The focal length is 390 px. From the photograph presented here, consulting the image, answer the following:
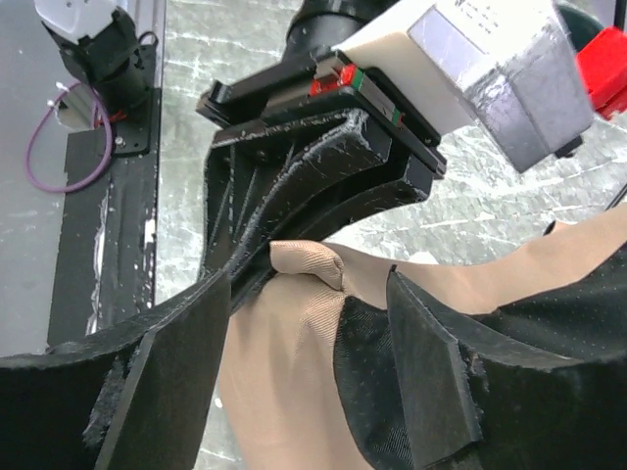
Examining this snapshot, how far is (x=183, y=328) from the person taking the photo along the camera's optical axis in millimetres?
101

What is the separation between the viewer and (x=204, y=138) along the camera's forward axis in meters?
0.538

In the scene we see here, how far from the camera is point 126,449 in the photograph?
7.4 centimetres

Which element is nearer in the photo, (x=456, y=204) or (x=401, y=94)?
(x=401, y=94)

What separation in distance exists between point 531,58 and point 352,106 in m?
0.056

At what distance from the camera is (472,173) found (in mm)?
512

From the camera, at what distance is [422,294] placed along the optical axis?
0.117 metres

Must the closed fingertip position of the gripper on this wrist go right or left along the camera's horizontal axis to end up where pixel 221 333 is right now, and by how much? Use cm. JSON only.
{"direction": "left", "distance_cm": 3.0}

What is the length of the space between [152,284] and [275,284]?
333mm

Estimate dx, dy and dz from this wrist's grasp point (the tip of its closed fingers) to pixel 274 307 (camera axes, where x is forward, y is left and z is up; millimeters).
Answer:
(30, 16, -16)

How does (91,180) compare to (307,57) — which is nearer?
(307,57)

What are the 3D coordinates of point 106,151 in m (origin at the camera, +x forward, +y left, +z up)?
(0.513, 0.288, 0.110)

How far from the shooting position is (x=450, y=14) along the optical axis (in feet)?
0.323

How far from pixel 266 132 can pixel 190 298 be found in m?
0.077

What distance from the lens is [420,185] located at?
0.151m

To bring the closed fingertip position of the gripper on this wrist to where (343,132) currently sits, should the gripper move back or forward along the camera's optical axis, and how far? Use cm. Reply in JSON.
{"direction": "back", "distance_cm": 2.4}

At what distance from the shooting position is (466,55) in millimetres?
92

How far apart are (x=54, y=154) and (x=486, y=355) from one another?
24.43 inches

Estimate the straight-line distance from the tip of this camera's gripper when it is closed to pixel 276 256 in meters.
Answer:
0.018

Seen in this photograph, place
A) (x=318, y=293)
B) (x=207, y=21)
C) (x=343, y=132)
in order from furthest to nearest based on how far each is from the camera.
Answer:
1. (x=207, y=21)
2. (x=318, y=293)
3. (x=343, y=132)

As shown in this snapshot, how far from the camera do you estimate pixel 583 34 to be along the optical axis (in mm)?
555

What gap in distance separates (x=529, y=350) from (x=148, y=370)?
79 mm

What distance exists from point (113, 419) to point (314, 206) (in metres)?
0.115

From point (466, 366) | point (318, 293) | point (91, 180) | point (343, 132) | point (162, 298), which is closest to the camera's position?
point (466, 366)

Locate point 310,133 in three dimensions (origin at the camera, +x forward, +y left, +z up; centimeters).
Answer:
(14.3, 0.4, 3.7)

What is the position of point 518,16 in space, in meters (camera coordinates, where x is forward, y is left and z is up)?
(0.089, -0.046, 0.051)

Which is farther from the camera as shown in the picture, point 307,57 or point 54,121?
point 54,121
